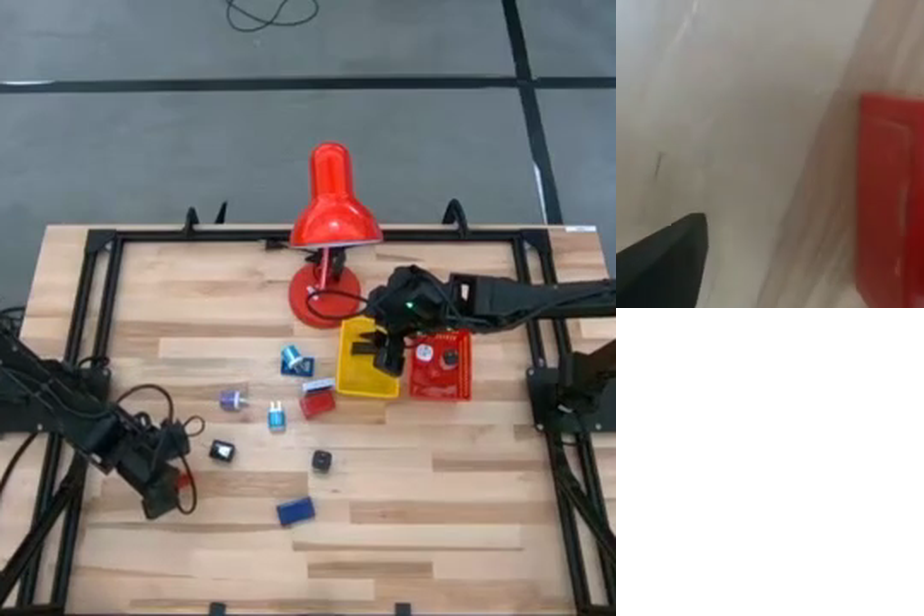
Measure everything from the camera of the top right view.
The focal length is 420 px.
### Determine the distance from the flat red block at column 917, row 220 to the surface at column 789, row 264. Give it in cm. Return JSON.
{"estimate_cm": 4.8}

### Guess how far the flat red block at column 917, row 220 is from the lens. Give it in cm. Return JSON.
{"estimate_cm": 9.1}

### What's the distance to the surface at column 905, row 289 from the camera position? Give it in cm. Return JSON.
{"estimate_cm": 9.4}

